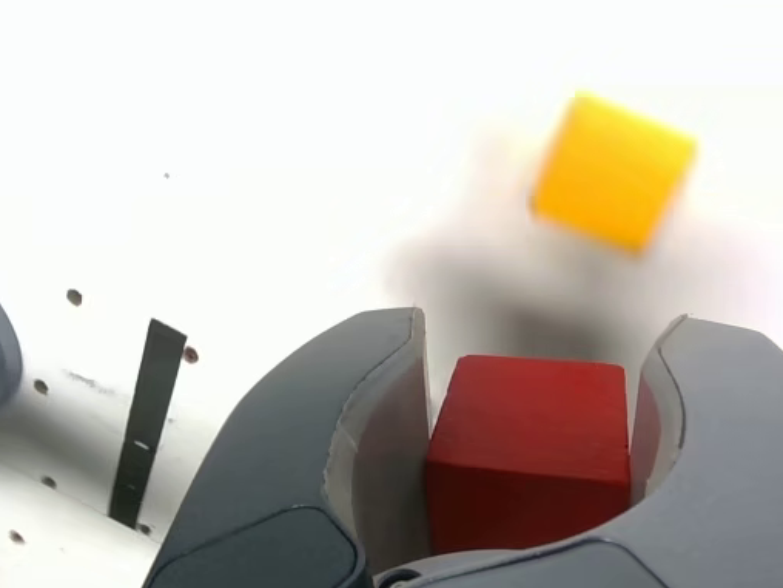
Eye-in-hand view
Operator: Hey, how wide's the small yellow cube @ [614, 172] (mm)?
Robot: approx. 41 millimetres
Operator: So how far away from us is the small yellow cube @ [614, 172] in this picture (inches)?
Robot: approx. 7.5 inches
